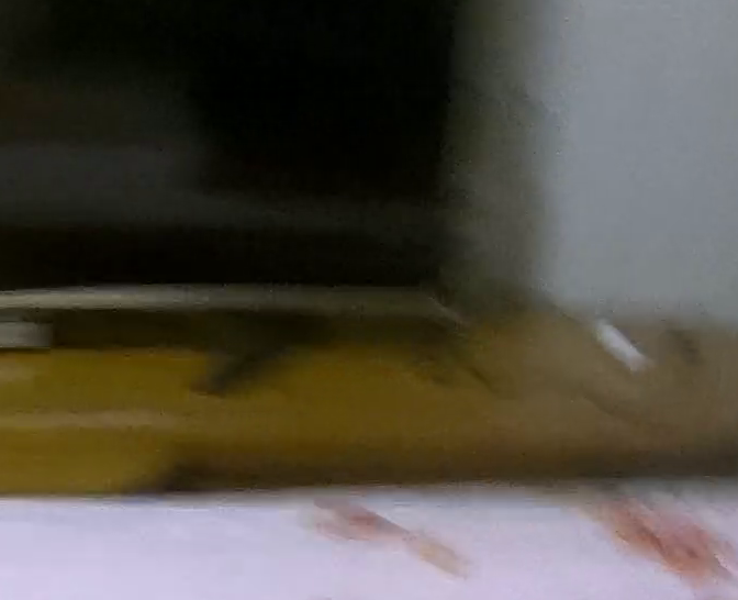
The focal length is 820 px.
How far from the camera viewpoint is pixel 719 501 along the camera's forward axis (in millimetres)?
388

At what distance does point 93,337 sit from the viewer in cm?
80.1

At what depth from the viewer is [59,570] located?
289mm

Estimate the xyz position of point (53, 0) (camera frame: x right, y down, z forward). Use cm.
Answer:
(-28.8, -28.8, 68.7)

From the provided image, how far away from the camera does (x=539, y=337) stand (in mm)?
922

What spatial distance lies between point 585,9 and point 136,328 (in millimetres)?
678

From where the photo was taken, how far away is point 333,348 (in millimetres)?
840

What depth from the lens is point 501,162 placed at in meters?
0.926

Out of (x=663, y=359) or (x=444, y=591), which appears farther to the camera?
(x=663, y=359)

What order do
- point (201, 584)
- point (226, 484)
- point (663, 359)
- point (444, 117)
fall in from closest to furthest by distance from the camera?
point (201, 584), point (226, 484), point (444, 117), point (663, 359)

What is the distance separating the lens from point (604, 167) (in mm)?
1070

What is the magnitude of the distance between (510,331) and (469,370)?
13.5cm

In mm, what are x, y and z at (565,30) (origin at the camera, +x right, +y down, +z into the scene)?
(242, -359, 1012)

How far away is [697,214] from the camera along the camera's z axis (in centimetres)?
110.4

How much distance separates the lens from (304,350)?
0.832m

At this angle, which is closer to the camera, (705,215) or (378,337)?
(378,337)

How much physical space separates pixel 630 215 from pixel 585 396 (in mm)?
404

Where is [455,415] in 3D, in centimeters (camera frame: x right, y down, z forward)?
(7.5, 10.1, 71.6)

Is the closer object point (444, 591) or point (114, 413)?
point (444, 591)

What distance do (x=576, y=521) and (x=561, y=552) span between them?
32 mm

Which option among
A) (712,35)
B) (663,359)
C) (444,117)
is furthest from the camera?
(712,35)

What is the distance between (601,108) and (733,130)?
0.667 ft

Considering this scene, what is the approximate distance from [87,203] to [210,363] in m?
0.195
